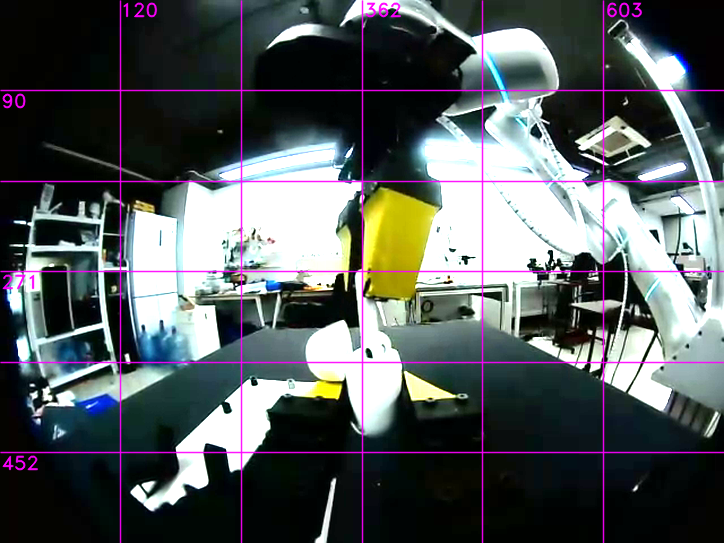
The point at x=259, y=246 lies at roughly 3.13 m from the camera.
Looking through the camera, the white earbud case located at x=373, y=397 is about 0.10 m away.
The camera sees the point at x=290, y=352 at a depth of 0.47 m.
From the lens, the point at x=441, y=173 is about 3.07 m away.
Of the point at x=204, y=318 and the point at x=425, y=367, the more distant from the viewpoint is the point at x=204, y=318.
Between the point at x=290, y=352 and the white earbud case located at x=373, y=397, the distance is 0.43 m.
